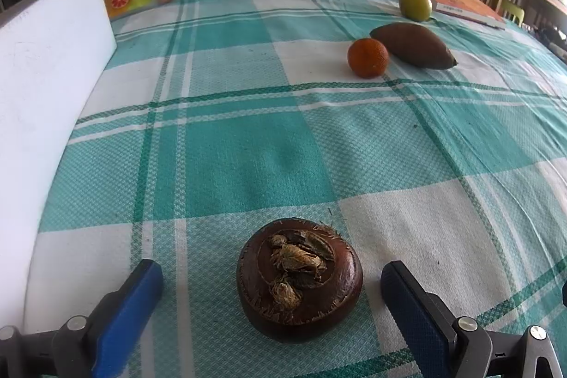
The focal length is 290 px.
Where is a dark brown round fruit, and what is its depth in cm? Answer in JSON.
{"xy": [295, 293], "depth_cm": 8.6}
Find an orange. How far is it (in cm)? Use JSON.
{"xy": [366, 55], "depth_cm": 18.8}
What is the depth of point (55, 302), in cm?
10.1
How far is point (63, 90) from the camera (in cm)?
15.9
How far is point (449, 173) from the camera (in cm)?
14.5
